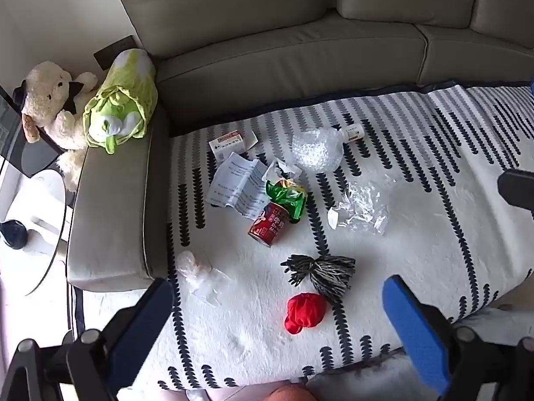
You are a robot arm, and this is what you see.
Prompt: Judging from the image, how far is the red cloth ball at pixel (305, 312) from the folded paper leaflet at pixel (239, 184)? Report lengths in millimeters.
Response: ~358 mm.

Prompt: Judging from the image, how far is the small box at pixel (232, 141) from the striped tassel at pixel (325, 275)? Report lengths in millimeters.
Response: ~434 mm.

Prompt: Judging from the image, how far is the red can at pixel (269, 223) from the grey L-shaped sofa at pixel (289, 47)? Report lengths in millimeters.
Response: ~513 mm.

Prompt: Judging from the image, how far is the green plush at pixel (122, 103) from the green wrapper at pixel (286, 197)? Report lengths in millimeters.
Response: ~483 mm.

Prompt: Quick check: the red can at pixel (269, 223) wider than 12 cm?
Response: No.

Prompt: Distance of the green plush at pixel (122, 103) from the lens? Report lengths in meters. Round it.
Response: ~0.56 m.

